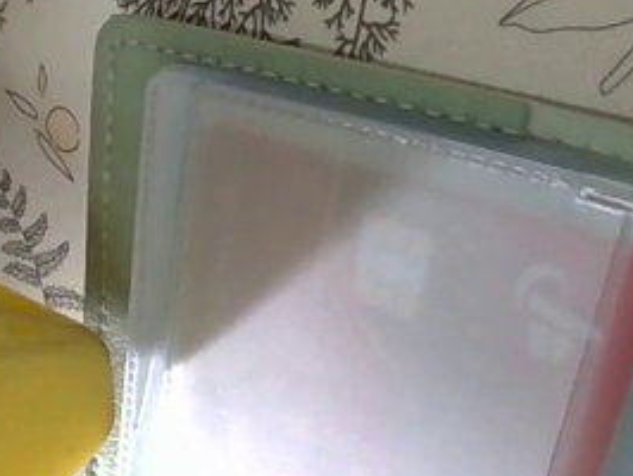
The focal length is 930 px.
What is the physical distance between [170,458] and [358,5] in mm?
75

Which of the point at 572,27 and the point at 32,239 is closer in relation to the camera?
the point at 572,27

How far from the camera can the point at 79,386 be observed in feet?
0.404

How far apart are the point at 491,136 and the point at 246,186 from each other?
0.032 meters

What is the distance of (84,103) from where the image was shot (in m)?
0.139

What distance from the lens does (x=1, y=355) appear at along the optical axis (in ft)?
0.359

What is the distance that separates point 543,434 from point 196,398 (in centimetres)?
5.3

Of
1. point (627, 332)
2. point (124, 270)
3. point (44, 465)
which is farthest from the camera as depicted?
point (124, 270)

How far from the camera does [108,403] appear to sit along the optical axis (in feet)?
0.425

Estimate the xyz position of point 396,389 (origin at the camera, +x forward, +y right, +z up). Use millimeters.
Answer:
(113, 9, -18)

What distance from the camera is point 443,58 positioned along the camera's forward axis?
108mm

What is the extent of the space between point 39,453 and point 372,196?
0.177 ft

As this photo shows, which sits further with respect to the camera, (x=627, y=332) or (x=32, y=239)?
(x=32, y=239)

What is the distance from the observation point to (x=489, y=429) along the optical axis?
0.107m

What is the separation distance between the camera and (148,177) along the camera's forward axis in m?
0.133

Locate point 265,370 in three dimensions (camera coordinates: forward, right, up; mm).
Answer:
(125, -7, -18)

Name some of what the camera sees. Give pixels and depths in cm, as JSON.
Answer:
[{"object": "red credit card", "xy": [593, 389], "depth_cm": 10.0}]

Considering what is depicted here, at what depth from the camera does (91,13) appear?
5.25 inches
